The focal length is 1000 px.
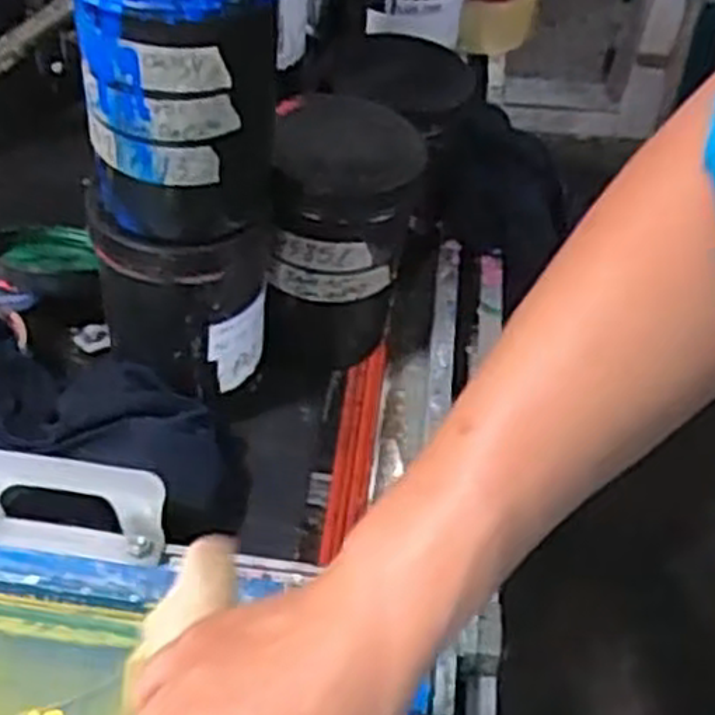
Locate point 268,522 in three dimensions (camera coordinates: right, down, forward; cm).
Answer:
(-5.7, 10.6, 64.2)

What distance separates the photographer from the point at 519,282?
830mm

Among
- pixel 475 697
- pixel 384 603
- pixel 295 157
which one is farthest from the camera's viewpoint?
pixel 295 157

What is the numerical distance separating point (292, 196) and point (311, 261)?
54 millimetres

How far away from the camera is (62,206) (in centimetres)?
85.1

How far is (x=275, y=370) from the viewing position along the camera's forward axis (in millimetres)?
708

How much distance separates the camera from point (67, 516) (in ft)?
1.830

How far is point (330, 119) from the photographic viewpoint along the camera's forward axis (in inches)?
25.36

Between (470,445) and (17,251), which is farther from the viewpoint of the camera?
(17,251)

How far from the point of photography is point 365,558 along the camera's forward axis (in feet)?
1.236

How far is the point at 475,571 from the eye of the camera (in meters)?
0.370

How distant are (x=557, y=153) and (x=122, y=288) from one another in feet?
1.527

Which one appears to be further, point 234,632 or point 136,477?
point 136,477

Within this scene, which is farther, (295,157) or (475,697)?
(295,157)

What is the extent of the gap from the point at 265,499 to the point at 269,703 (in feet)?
0.963

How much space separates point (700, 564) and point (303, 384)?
0.912 m

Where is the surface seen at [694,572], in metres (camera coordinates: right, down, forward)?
(0.466, 0.299, 1.428)

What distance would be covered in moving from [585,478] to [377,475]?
29.9 centimetres

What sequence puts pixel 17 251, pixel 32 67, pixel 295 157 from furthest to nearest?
1. pixel 32 67
2. pixel 17 251
3. pixel 295 157

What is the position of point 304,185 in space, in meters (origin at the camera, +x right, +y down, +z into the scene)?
(-0.032, -0.105, 0.613)

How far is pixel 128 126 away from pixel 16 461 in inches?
7.76

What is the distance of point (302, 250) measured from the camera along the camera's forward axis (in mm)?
643

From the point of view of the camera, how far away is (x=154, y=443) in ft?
1.983
